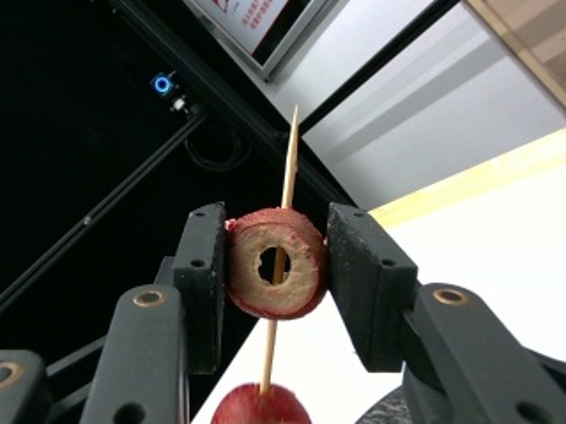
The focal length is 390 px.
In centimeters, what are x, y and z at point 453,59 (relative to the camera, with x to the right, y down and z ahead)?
(57.1, -51.7, 135.1)

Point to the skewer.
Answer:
(290, 161)

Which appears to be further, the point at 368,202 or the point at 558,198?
the point at 368,202

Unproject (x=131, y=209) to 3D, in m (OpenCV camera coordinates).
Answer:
(-0.527, -0.009, 1.294)

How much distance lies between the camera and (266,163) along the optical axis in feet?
5.393

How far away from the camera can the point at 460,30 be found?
1294 mm

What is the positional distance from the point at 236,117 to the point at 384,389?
1.324m

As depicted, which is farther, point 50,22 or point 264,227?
point 50,22

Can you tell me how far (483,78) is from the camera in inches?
53.10

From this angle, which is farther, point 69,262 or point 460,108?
point 460,108

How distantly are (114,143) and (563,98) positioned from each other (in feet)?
4.880

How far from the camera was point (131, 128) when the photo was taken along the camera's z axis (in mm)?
1368

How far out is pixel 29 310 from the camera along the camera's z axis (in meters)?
1.059

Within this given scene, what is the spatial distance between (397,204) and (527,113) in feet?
3.526

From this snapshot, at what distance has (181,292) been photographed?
0.069 meters

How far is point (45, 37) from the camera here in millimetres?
1270

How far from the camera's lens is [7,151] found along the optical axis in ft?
3.714

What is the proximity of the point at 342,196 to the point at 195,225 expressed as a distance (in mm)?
1606
